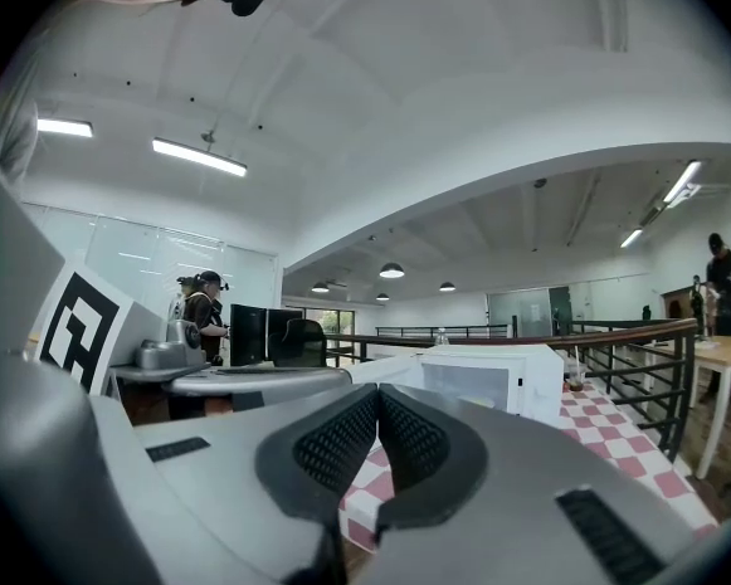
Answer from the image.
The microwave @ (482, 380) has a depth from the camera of 0.66 meters.
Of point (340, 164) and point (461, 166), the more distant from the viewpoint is point (340, 164).
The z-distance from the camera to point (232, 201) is 3.04 meters.
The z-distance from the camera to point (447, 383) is 0.75 meters.
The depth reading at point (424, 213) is 1.69 meters.
